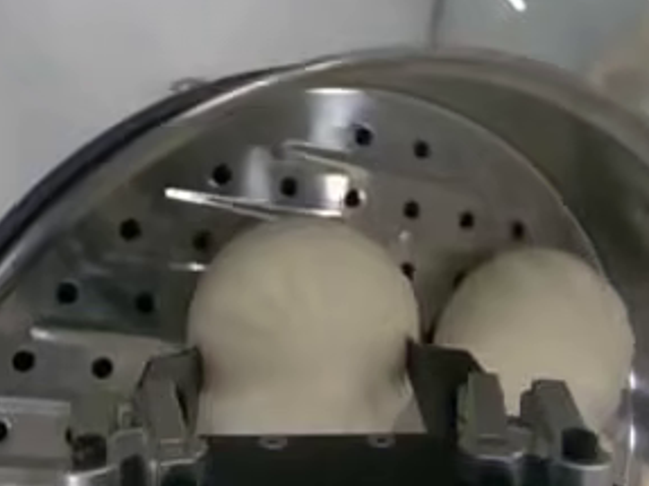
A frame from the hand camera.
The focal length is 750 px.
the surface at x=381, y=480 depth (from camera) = 6.2 inches
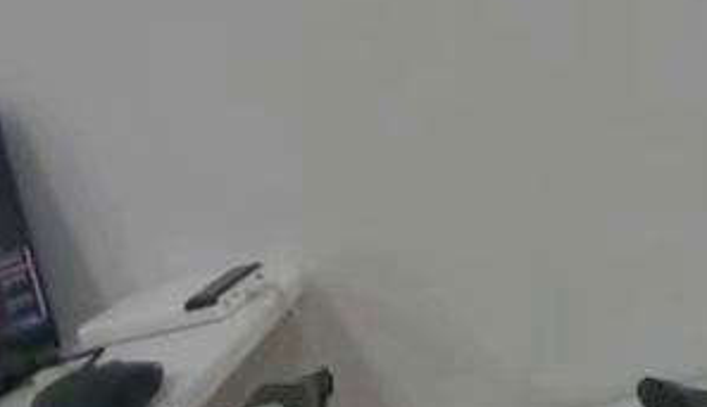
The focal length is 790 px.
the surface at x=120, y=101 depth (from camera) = 29.9 inches
